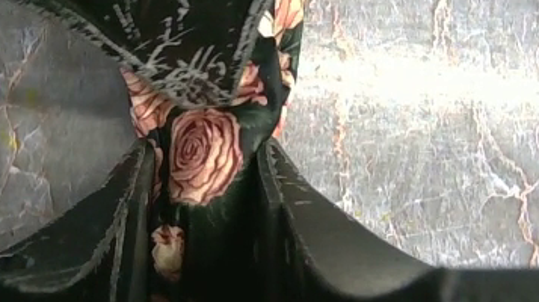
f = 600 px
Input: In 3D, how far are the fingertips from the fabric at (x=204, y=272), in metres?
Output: Distance is 0.034 metres.
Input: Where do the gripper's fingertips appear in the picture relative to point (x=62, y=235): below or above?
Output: The gripper's fingertips appear above point (x=62, y=235) in the picture.
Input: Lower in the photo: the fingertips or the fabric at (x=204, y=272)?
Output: In the photo, the fabric at (x=204, y=272) appears lower than the fingertips.
